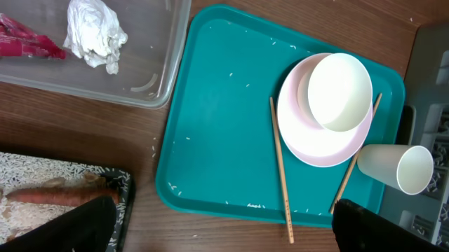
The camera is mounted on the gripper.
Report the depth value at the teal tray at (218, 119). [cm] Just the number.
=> 34.4
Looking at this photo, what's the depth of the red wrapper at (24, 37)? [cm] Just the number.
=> 24.4
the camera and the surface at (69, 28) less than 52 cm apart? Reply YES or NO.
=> YES
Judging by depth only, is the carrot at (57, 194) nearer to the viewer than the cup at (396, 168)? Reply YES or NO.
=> YES
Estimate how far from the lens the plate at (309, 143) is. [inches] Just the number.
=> 15.1
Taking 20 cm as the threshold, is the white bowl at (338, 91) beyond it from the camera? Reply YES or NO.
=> YES
